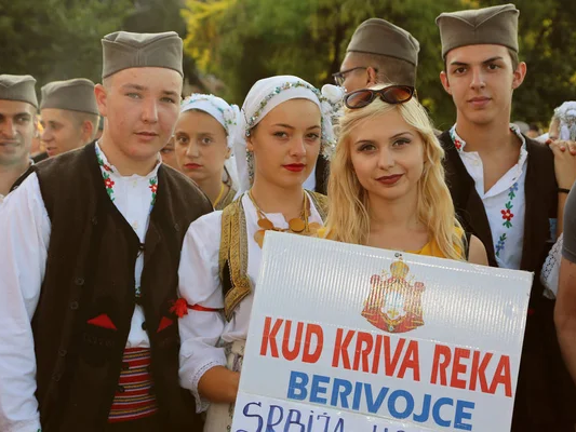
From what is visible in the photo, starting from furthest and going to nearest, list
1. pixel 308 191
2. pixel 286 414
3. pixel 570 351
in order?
pixel 308 191
pixel 570 351
pixel 286 414

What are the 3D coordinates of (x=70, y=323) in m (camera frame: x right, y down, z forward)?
(-0.80, 0.40, 3.15)

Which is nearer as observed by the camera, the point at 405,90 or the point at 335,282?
the point at 335,282

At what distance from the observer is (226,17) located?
22.9 m

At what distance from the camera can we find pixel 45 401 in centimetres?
312

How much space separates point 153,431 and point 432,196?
55.2 inches

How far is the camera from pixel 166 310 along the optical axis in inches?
129

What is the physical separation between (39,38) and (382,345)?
25.3 metres

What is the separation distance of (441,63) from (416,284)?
55.7ft

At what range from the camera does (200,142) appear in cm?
531

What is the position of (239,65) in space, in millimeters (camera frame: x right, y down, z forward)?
(-1281, -3973, 22595)

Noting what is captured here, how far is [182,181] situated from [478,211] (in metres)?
1.30

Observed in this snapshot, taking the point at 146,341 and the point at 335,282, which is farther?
the point at 146,341

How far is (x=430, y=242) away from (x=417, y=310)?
2.05 ft

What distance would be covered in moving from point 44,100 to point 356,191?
188 inches

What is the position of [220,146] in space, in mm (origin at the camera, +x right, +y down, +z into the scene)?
(-419, -436, 5367)

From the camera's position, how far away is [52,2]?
26083 millimetres

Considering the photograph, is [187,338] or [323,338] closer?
[323,338]

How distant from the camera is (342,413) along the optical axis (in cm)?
249

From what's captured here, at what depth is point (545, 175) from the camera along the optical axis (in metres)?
3.80

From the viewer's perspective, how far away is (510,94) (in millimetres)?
4120

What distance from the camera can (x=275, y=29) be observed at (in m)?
21.9

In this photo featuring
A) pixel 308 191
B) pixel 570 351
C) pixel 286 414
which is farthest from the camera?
pixel 308 191
